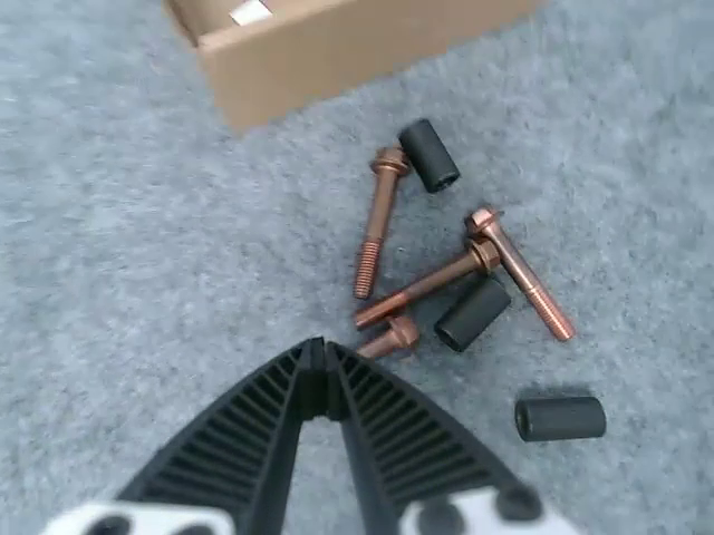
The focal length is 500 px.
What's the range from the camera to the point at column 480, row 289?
~23.2 cm.
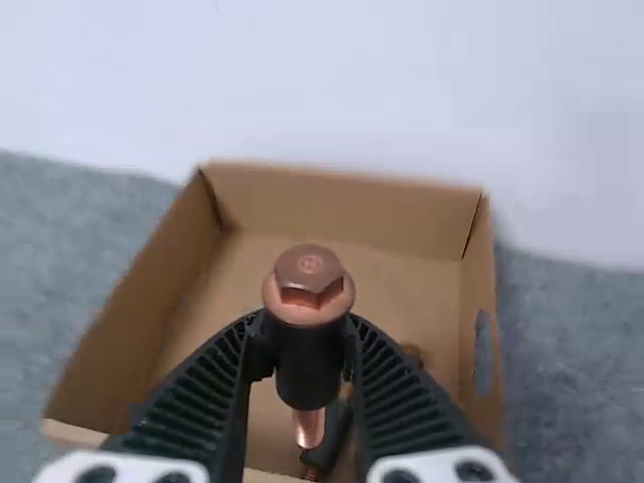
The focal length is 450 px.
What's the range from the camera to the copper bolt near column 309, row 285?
~10.4 cm.
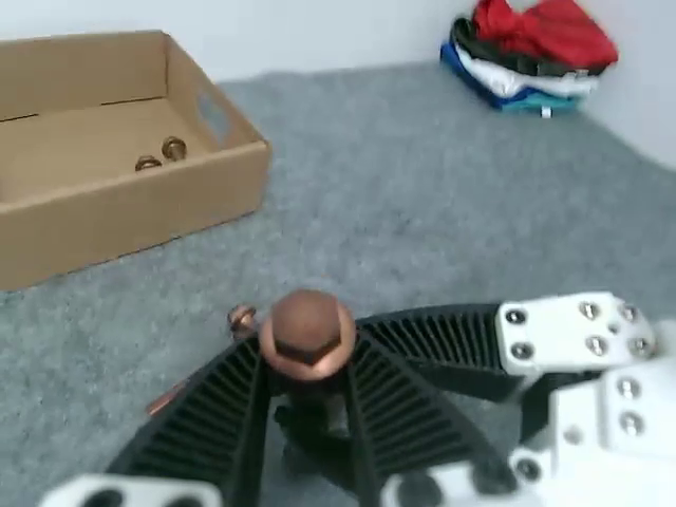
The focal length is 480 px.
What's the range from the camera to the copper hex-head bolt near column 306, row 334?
~10.1 cm.
